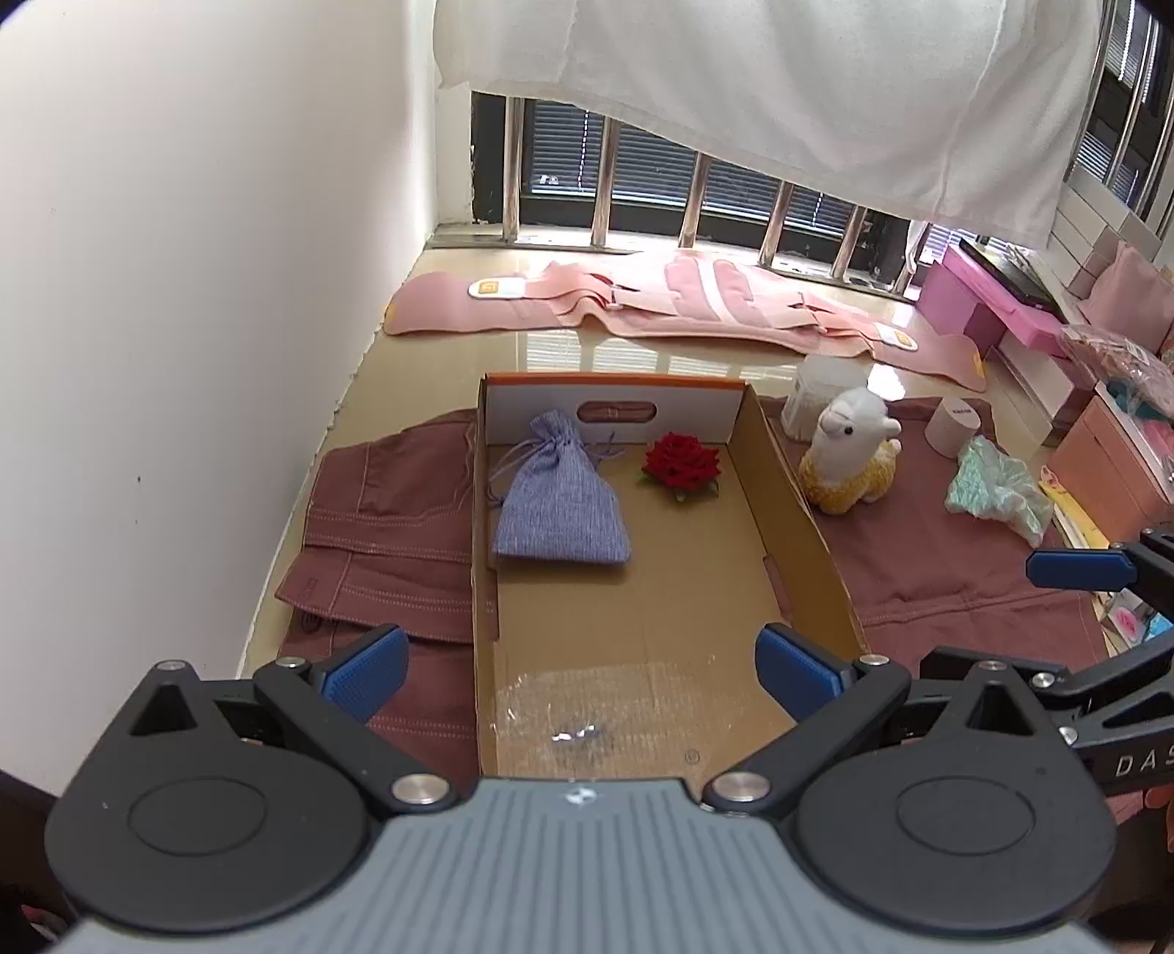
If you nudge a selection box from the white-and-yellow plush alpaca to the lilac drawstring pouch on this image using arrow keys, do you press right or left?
Left.
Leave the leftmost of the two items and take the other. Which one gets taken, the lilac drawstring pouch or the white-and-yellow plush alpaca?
The white-and-yellow plush alpaca.
